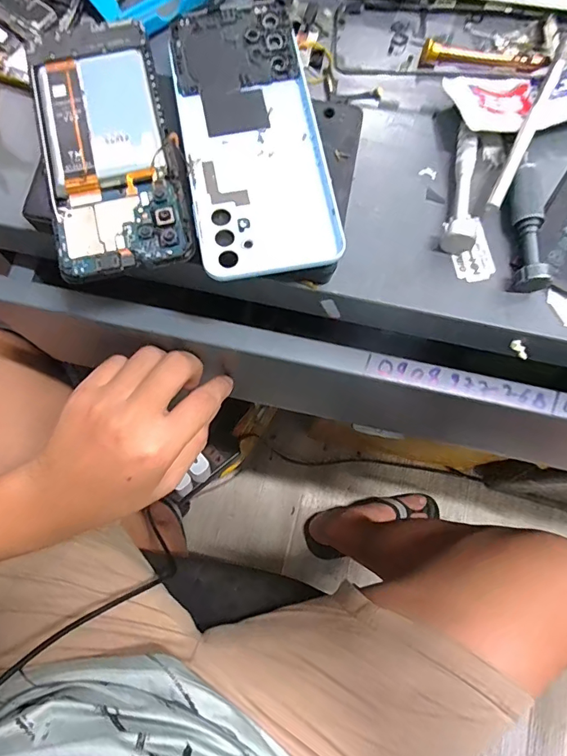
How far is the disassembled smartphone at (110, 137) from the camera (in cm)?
24.7
